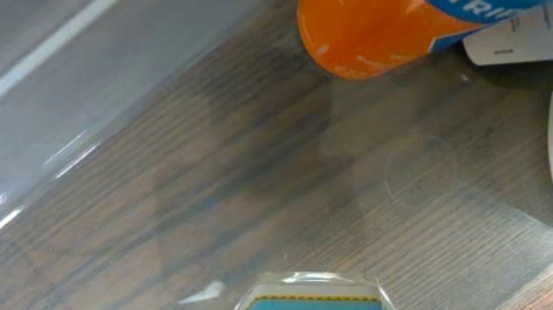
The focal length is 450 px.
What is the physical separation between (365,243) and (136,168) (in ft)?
0.217

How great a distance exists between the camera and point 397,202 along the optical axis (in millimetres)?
124

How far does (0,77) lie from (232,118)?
56mm

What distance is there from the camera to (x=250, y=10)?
0.375ft

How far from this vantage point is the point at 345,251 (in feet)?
0.414

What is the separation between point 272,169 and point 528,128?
0.074 meters

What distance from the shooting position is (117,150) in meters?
0.119

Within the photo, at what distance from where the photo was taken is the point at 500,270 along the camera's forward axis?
5.08 inches

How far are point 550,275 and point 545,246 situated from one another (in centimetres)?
1.0

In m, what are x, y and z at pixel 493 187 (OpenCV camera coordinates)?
(0.063, 0.009, 0.124)

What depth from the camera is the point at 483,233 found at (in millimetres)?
127

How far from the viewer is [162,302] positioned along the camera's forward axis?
12.7 cm

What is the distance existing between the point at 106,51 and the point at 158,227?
46mm

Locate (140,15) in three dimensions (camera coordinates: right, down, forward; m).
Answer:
(-0.032, -0.033, 0.113)

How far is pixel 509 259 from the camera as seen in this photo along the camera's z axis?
0.128 meters

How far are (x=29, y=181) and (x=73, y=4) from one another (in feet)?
0.150

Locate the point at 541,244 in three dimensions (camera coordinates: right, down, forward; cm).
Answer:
(8.1, 2.7, 12.8)

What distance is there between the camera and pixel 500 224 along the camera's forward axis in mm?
126
